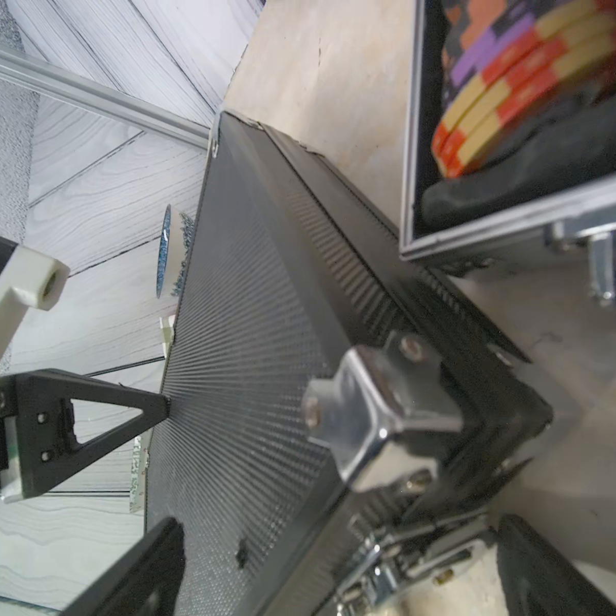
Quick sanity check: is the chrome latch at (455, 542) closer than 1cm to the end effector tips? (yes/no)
No
